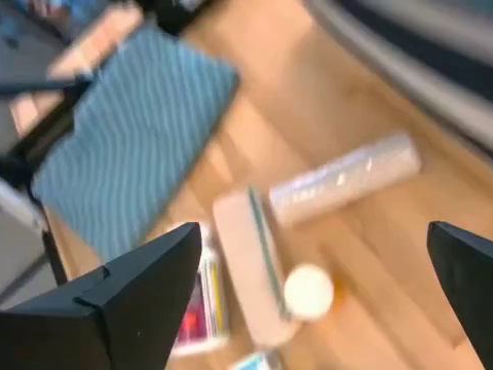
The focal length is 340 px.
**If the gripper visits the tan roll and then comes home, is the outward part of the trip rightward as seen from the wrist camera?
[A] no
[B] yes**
[A] no

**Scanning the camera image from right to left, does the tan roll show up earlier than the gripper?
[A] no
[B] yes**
[A] no

